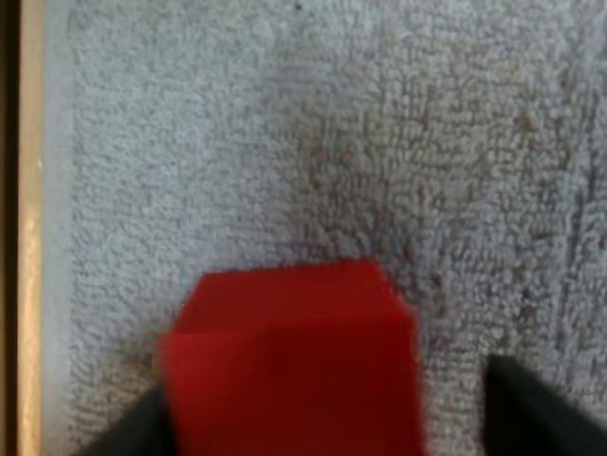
In the real scene, the red cube near 295,356 and the surface at 64,146 are separated by 7.1 cm, point to point.
For the red cube near 295,356 versus the surface at 186,97, closer to the camera is the red cube near 295,356.
The surface at 163,180 appears at a camera distance of 12.4 cm.
In the real scene, the surface at 583,268 and the surface at 202,90 are separated by 9.1 cm, point to point.
The camera's distance to the surface at 202,90 comes out to 12.1 cm.
